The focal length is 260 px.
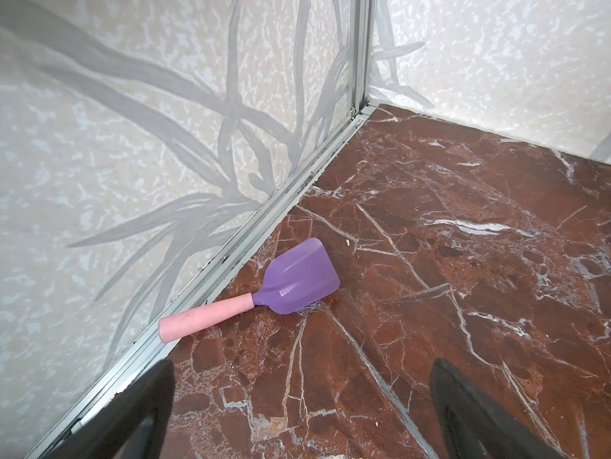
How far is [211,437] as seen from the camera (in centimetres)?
24.2

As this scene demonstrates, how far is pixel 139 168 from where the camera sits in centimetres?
26.8

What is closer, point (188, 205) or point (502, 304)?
point (502, 304)

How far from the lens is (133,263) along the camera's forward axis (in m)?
0.306

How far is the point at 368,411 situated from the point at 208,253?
0.291 meters

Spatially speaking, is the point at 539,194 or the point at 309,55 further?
the point at 309,55

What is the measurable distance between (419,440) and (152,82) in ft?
1.284

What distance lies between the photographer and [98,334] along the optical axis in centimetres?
30.7

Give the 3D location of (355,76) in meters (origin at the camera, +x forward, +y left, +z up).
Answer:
(0.505, -0.097, 0.280)

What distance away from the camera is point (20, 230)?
21.2 centimetres

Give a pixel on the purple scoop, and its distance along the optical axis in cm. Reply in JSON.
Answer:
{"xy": [293, 274], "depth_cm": 30.2}

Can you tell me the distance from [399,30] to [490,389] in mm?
490

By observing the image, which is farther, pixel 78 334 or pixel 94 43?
pixel 78 334

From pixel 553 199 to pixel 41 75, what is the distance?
0.546 meters

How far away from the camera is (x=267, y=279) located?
312 millimetres

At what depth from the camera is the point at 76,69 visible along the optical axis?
19.9 cm

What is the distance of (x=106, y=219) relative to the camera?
26.2cm

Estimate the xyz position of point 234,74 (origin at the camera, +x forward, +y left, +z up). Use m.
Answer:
(0.311, 0.087, 0.177)
